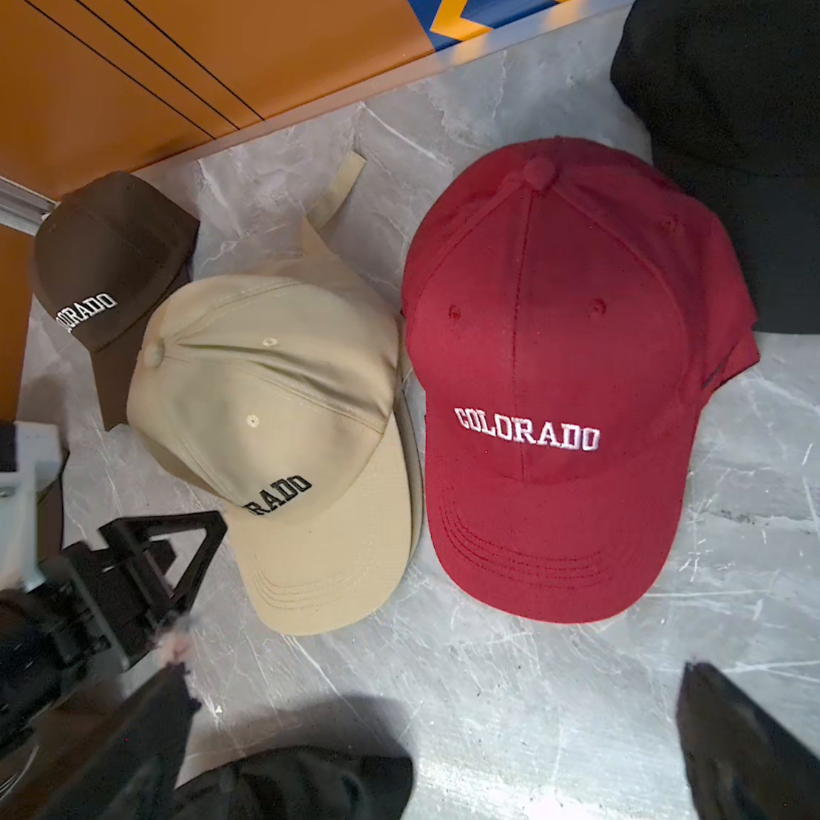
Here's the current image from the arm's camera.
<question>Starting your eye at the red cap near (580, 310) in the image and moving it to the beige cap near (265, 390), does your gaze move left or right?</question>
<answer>left</answer>
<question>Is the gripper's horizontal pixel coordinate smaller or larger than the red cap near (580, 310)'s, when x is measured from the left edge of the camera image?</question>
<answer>smaller</answer>
